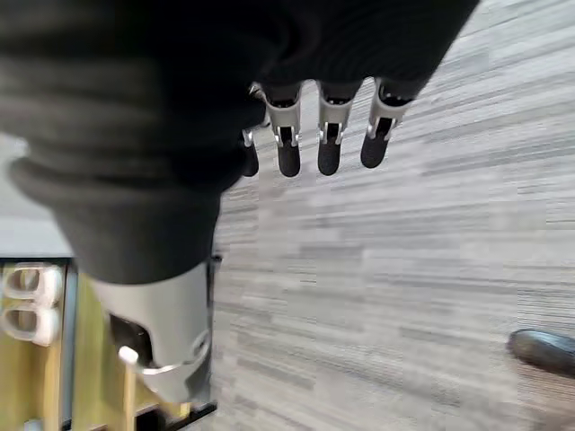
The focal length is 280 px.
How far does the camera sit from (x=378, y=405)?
0.625 metres

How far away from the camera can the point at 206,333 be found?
81mm

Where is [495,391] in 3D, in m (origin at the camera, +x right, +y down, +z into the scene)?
(0.401, 0.294, 0.506)

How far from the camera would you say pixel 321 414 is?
70.7 centimetres

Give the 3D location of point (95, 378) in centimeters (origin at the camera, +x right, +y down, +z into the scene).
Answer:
(-50.9, 42.6, 80.0)

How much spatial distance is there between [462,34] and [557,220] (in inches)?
16.49

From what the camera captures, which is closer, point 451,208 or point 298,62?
point 298,62

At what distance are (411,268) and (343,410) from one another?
37.7cm

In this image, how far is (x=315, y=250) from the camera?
2.494ft

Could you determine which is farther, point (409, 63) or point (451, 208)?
point (451, 208)

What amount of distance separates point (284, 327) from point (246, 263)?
23.4 centimetres

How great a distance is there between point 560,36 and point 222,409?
1238mm

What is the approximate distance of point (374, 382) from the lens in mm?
636

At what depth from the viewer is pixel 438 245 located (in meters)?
0.582

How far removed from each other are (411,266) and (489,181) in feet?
0.712

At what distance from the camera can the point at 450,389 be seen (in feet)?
1.800

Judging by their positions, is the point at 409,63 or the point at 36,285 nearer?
the point at 409,63

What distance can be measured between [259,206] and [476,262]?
585mm

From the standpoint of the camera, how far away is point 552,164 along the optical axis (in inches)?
19.04

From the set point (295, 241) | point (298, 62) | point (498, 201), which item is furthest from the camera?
point (295, 241)

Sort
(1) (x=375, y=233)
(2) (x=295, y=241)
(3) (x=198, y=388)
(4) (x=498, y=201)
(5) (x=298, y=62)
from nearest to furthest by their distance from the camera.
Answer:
1. (5) (x=298, y=62)
2. (3) (x=198, y=388)
3. (4) (x=498, y=201)
4. (1) (x=375, y=233)
5. (2) (x=295, y=241)

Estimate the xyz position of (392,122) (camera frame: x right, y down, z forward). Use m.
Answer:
(0.055, -0.050, 0.131)

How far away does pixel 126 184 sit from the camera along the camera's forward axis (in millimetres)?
51
